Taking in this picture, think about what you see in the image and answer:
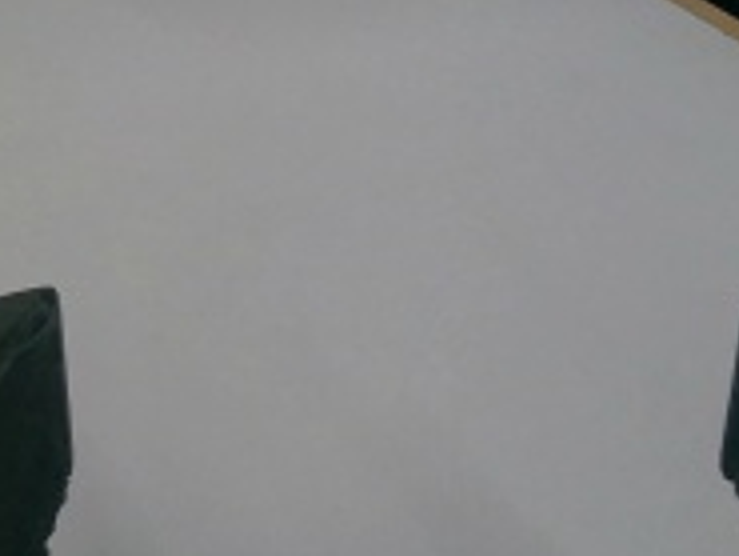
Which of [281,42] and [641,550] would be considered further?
[281,42]

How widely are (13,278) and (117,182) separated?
0.045 m

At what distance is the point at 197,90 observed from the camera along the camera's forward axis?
27.0cm

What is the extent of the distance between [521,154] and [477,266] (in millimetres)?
69

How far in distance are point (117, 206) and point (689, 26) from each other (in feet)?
1.073

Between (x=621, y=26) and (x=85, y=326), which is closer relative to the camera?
(x=85, y=326)

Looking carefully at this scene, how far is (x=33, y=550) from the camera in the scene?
0.086m

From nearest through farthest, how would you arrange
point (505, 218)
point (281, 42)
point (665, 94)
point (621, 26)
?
point (505, 218)
point (281, 42)
point (665, 94)
point (621, 26)

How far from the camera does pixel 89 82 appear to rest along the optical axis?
25.6cm

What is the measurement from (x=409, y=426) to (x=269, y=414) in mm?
31

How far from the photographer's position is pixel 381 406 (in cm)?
19.5

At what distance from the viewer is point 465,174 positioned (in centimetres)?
27.7

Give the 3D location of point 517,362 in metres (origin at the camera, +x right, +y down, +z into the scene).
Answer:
(0.036, 0.021, 0.218)

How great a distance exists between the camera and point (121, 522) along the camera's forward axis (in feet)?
0.512

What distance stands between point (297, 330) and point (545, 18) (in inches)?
9.77

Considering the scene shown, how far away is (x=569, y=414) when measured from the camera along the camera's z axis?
0.688 ft

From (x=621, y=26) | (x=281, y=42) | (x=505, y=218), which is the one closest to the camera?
(x=505, y=218)

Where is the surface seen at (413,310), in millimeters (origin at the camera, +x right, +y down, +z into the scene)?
(11, 8, 221)

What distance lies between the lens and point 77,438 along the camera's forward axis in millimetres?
165

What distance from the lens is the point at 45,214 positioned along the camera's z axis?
209mm

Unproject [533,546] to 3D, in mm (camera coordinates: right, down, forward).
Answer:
(33, 54, 179)

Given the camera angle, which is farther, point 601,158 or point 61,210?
point 601,158

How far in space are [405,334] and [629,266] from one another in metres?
0.086
